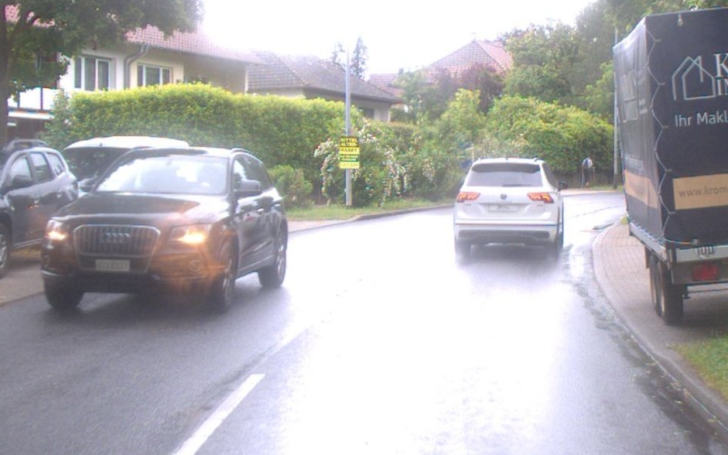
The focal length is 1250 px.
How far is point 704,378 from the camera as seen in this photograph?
8939 millimetres

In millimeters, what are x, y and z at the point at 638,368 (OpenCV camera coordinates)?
(2217, 1088, 10016)

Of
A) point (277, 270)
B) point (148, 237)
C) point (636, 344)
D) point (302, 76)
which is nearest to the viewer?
point (636, 344)

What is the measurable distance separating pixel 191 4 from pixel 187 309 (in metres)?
11.0

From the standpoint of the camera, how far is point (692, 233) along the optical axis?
1078cm

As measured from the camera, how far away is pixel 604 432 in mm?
7452

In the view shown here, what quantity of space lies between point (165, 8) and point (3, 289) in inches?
347

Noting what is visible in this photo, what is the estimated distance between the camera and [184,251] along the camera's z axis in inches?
506

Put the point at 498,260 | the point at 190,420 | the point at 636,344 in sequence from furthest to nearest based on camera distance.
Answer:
1. the point at 498,260
2. the point at 636,344
3. the point at 190,420

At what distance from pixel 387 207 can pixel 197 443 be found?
30155mm

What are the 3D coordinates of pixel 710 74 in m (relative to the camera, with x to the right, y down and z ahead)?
(3.02, -1.26, 10.69)

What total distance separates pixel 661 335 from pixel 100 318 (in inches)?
211

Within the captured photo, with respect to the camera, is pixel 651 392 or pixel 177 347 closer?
pixel 651 392

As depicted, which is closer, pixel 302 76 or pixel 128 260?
pixel 128 260

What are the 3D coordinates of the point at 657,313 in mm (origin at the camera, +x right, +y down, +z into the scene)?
(3114, 866, 13134)

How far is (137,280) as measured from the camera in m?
12.9

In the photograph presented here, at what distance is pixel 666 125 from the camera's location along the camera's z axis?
10.7 metres

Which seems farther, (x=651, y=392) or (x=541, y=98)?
(x=541, y=98)

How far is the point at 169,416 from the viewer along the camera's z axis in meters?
7.76

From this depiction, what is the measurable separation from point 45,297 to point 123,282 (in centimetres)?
132

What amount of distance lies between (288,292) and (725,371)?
7.17m

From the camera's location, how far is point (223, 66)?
5681 cm

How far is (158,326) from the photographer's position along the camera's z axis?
38.7 feet
